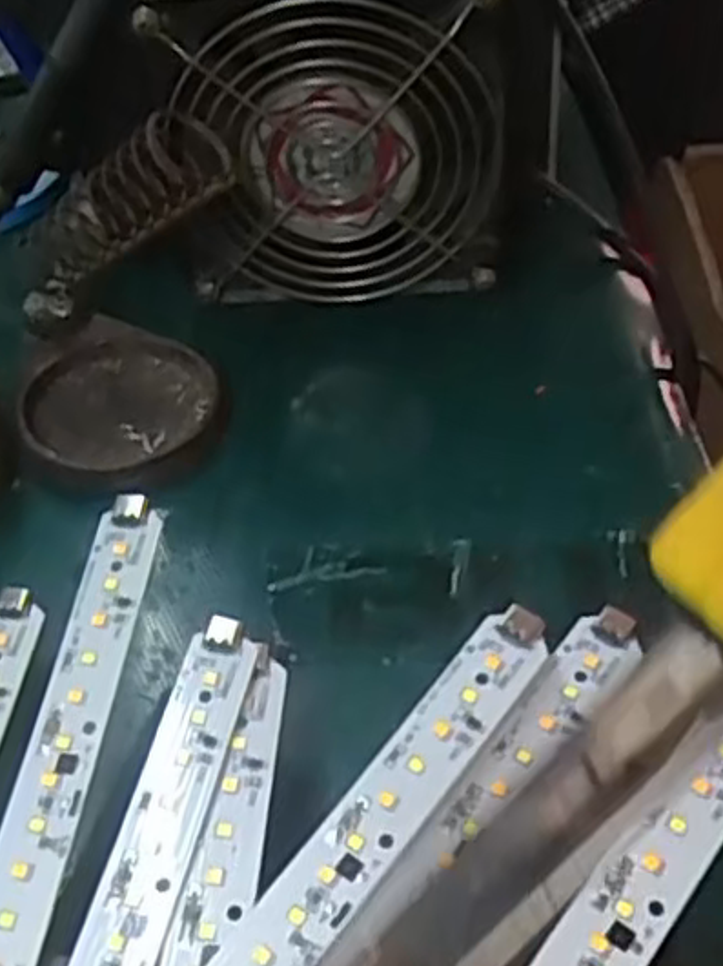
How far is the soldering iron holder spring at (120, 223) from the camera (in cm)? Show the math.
Edge pixels: (23, 310), (220, 137)
Real size ≈ 8.7 cm
Apparent size = sqrt((220 - 23)^2 + (310 - 137)^2) = 262 px
Focal length ≈ 1060 px
Distance from the camera = focal length * real size / apparent size = 1060 * 8.7 / 262 = 35.2 cm
